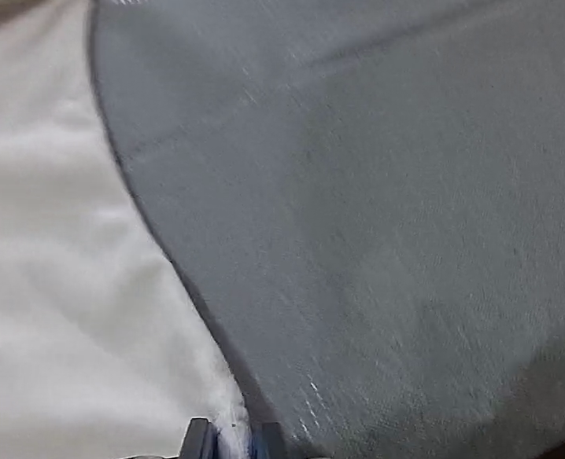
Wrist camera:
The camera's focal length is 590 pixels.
Prompt: Which is closer: point (85, 310), point (319, 19)?
Response: Point (85, 310).

Prompt: depth from camera for point (272, 313)
Response: 20.7 centimeters.

Prompt: Is it point (417, 323) or point (492, 91) that's closer to the camera?
Response: Point (417, 323).

Prompt: Which sits closer to the camera, point (64, 275) or point (393, 335), in this frame?
Response: Point (393, 335).

Prompt: How far are point (64, 275) and point (319, 19) from each other?
Response: 17.1 centimeters.

Prompt: Now find how far point (492, 91) is from point (85, 310).
Response: 19.3 centimeters.

